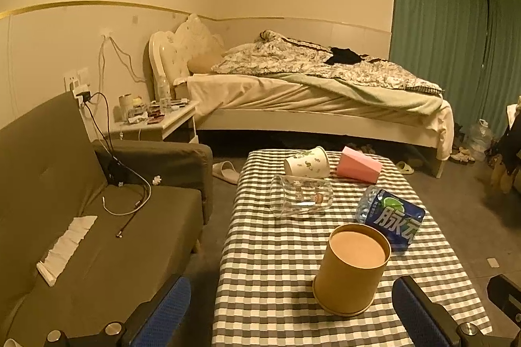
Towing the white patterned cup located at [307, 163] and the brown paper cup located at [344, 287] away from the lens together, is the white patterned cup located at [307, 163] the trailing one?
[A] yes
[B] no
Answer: [B] no
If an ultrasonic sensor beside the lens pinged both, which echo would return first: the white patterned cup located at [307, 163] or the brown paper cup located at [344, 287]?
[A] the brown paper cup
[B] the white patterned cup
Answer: [A] the brown paper cup
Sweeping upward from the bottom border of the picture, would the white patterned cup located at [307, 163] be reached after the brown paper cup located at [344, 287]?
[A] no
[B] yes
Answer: [B] yes
